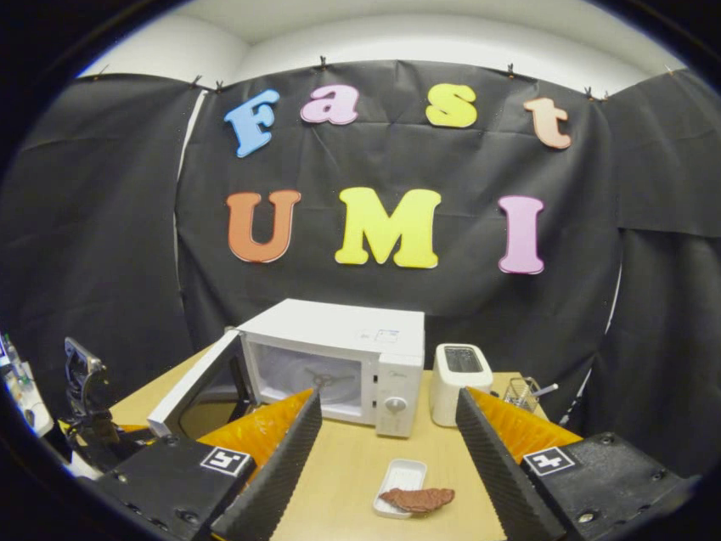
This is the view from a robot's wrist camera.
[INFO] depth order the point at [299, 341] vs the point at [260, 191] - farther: the point at [260, 191]
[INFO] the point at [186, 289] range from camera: 99.6 centimeters
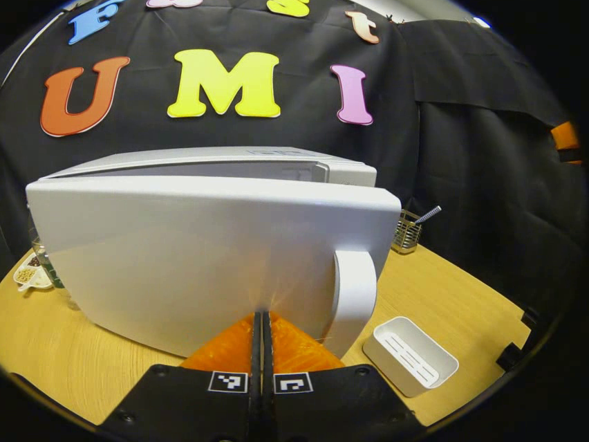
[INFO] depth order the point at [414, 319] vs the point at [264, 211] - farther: the point at [414, 319]
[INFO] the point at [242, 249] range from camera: 12.3 centimeters
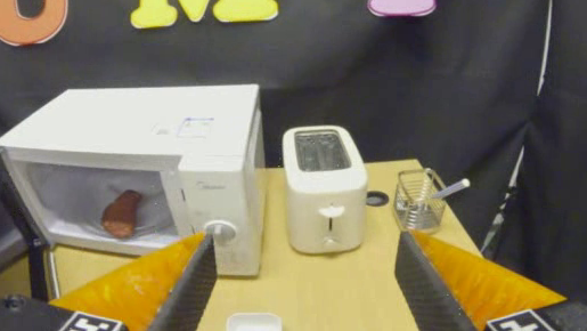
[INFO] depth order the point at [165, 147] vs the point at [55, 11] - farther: the point at [55, 11]
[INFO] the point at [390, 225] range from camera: 67.5 centimeters
